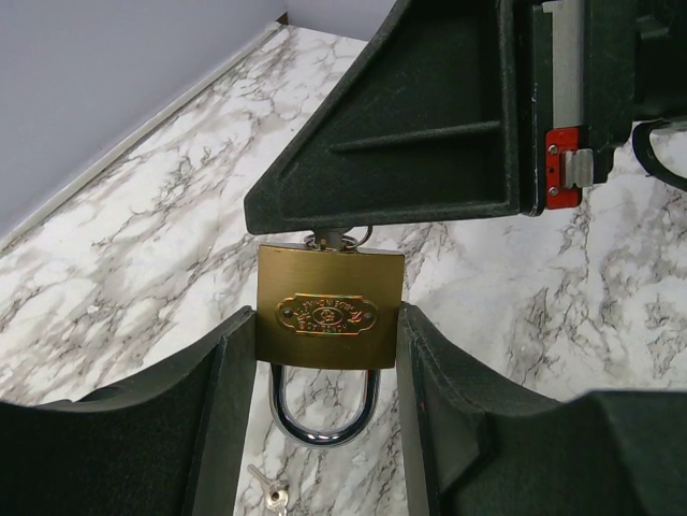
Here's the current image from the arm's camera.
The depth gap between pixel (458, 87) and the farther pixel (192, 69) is 19.2 inches.
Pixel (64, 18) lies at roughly 17.5 inches from the camera.
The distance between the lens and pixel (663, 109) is 4.6 inches.
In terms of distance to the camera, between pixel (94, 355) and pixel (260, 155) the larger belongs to pixel (260, 155).
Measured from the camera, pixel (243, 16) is 25.5 inches away.
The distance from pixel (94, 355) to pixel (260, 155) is 10.7 inches.
